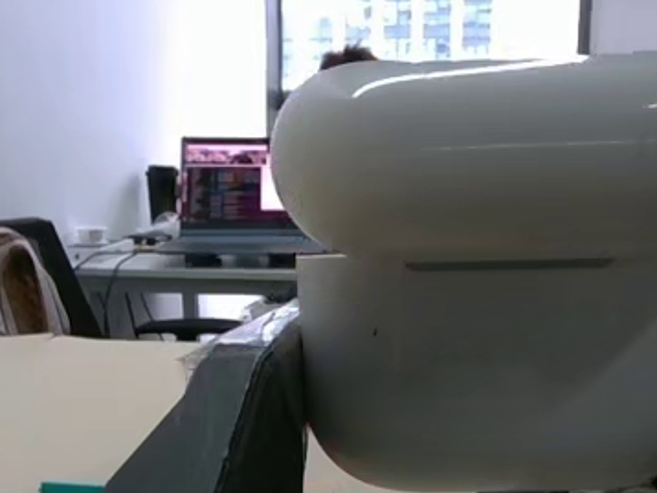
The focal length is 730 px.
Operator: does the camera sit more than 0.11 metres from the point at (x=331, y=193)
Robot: No
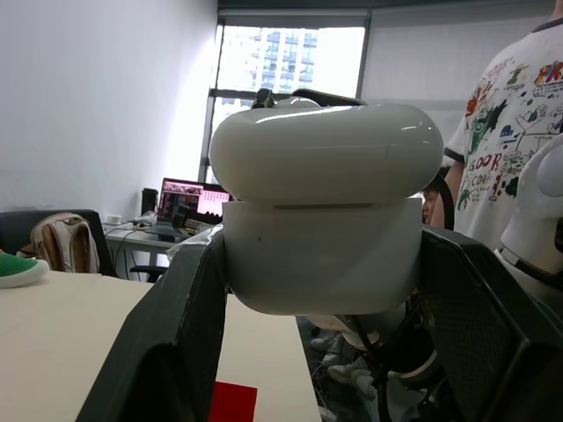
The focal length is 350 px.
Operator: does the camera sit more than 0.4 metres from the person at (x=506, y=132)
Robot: Yes
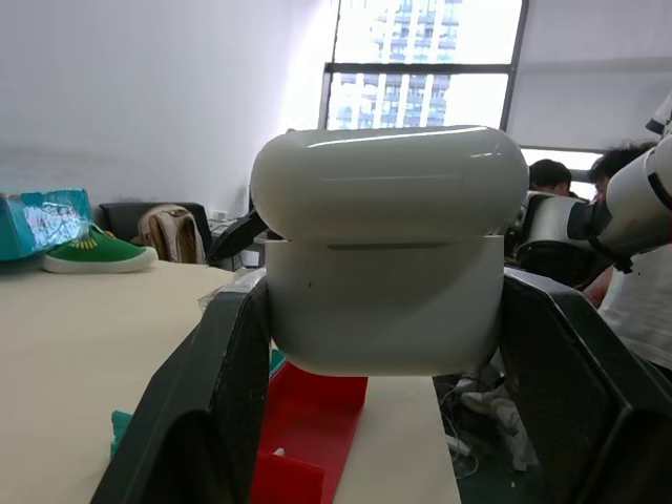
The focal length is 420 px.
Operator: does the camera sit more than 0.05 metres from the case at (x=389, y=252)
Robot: Yes
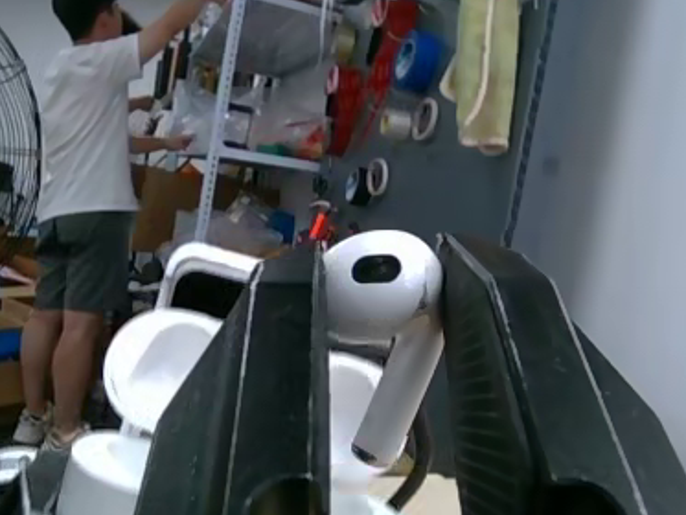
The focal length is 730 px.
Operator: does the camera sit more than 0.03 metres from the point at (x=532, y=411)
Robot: Yes
